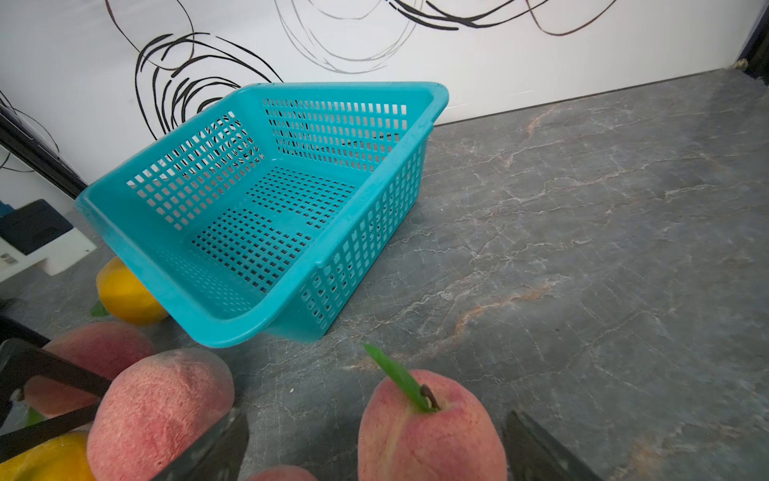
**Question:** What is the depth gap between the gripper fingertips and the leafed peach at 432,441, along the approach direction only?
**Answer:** 0.006 m

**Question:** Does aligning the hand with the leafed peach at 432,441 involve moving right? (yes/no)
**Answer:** yes

